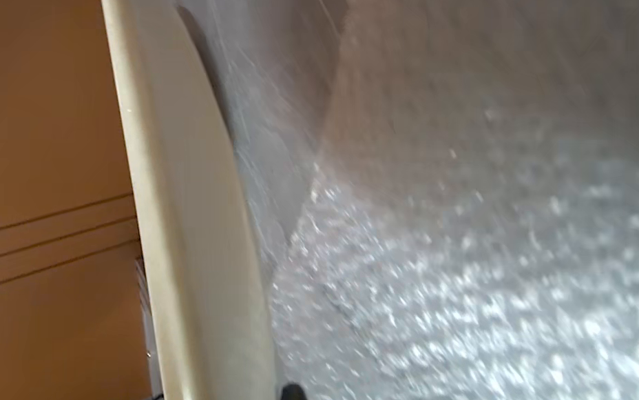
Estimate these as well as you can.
Input: the depth at point column 339, row 305? Answer in m.
Output: 0.231
Input: What's the z-distance of point column 450, row 207 from the camera? Answer in m.
Output: 0.159
Input: From the camera's point of view, is point column 581, row 83 or point column 351, row 17 farther away?
Output: point column 351, row 17
Input: Point column 569, row 307 closer than point column 285, row 294? Answer yes or no.
Output: Yes
Input: Give me the depth of the bubble wrap at column 614, row 316. Answer in m.
Output: 0.126
